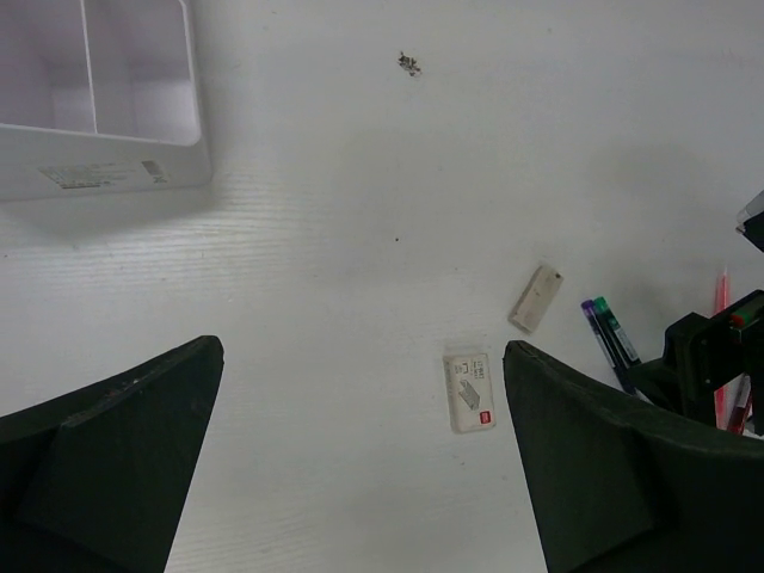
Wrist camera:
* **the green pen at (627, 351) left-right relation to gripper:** right
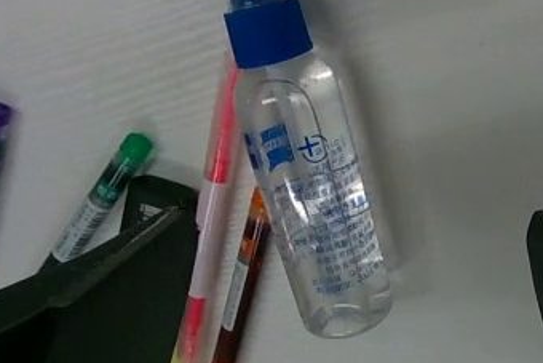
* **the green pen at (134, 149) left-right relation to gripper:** left
